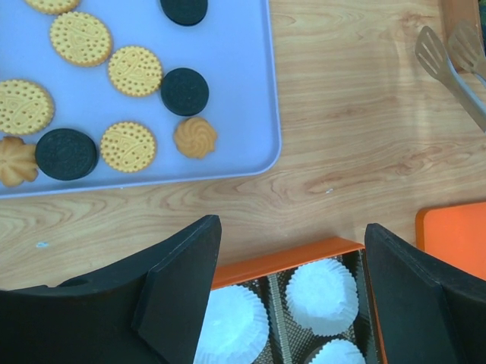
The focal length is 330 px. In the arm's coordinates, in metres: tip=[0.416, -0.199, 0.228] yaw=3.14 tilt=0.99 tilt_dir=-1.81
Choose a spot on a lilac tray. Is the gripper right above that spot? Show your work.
Lilac tray: at (223, 47)
Where the gripper would land: (226, 215)
Gap right in the picture ≈ -0.011 m
Gap up in the picture ≈ 0.177 m
Picture right, in the arm's axes = (cos(yaw), sin(yaw)) = (cos(3.14), sin(3.14)) = (-1.000, 0.002)
Picture up, in the arm's axes = (-sin(yaw), cos(yaw)) = (-0.002, -1.000)
Move = gap right · picture right + gap up · picture up = -0.011 · (-1.000, 0.002) + 0.177 · (-0.002, -1.000) = (0.011, -0.177) m
Goal = tip + move = (0.416, -0.199) + (0.011, -0.177) = (0.427, -0.376) m
Length of the move = √(0.011² + (-0.177)²) = 0.177 m
Lined up (within 0.02 m)? 0.177 ≥ 0.02, so no
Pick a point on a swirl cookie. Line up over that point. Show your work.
Swirl cookie: at (196, 136)
Where the gripper would land: (226, 215)
Gap right in the picture ≈ -0.035 m
Gap up in the picture ≈ 0.078 m
Picture right, in the arm's axes = (cos(yaw), sin(yaw)) = (cos(3.14), sin(3.14)) = (-1.000, 0.002)
Picture up, in the arm's axes = (-sin(yaw), cos(yaw)) = (-0.002, -1.000)
Move = gap right · picture right + gap up · picture up = -0.035 · (-1.000, 0.002) + 0.078 · (-0.002, -1.000) = (0.035, -0.078) m
Goal = tip + move = (0.416, -0.199) + (0.035, -0.078) = (0.451, -0.277) m
Length of the move = √(0.035² + (-0.078)²) = 0.085 m
Lined up to begin with (within 0.02 m)? 0.085 ≥ 0.02, so no
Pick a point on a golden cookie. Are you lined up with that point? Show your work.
Golden cookie: at (17, 101)
Where the gripper would land: (226, 215)
Gap right in the picture ≈ -0.183 m
Gap up in the picture ≈ 0.094 m
Picture right, in the arm's axes = (cos(yaw), sin(yaw)) = (cos(3.14), sin(3.14)) = (-1.000, 0.002)
Picture up, in the arm's axes = (-sin(yaw), cos(yaw)) = (-0.002, -1.000)
Move = gap right · picture right + gap up · picture up = -0.183 · (-1.000, 0.002) + 0.094 · (-0.002, -1.000) = (0.183, -0.094) m
Goal = tip + move = (0.416, -0.199) + (0.183, -0.094) = (0.599, -0.293) m
Length of the move = √(0.183² + (-0.094)²) = 0.206 m
Lined up (within 0.02 m)? 0.206 ≥ 0.02, so no
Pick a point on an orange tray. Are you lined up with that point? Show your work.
Orange tray: at (484, 236)
Where the gripper would land: (226, 215)
Gap right in the picture ≈ 0.375 m
Gap up in the picture ≈ -0.028 m
Picture right, in the arm's axes = (cos(yaw), sin(yaw)) = (cos(3.14), sin(3.14)) = (-1.000, 0.002)
Picture up, in the arm's axes = (-sin(yaw), cos(yaw)) = (-0.002, -1.000)
Move = gap right · picture right + gap up · picture up = 0.375 · (-1.000, 0.002) + (-0.028) · (-0.002, -1.000) = (-0.375, 0.029) m
Goal = tip + move = (0.416, -0.199) + (-0.375, 0.029) = (0.041, -0.170) m
Length of the move = √((-0.375)² + 0.029²) = 0.376 m
Lined up (within 0.02 m)? 0.376 ≥ 0.02, so no
